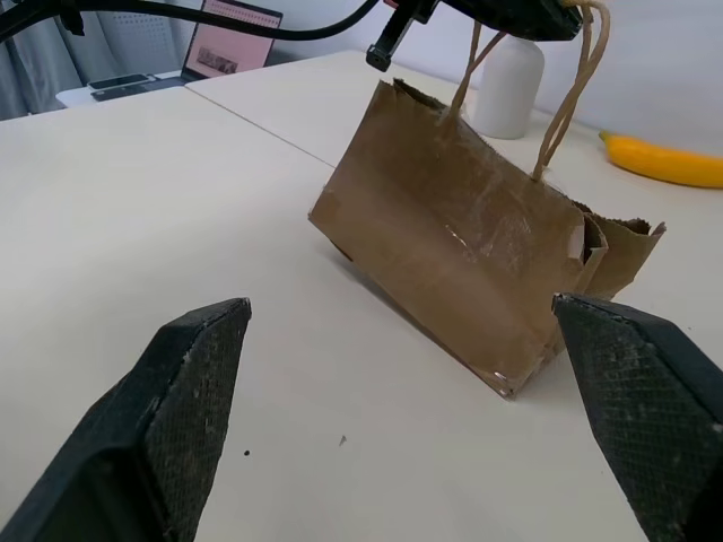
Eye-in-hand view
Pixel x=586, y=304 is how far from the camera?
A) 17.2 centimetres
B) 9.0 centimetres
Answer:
B
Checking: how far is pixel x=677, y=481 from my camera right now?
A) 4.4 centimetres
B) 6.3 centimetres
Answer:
B
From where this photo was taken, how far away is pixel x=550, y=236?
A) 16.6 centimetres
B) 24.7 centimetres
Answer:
B
